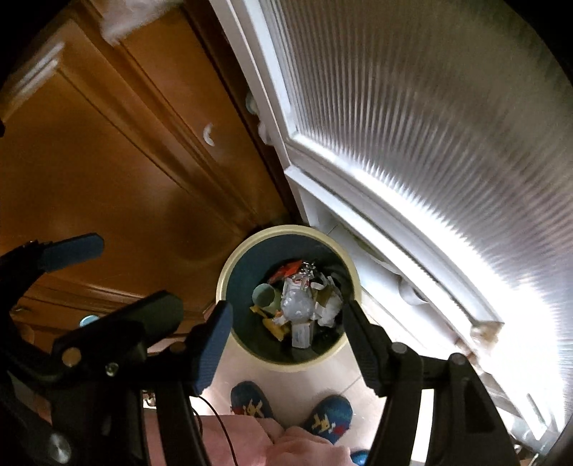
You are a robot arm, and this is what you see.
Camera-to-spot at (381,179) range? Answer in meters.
0.135 m
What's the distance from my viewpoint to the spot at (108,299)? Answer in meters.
0.218 m
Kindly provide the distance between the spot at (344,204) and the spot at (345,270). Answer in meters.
0.185 m
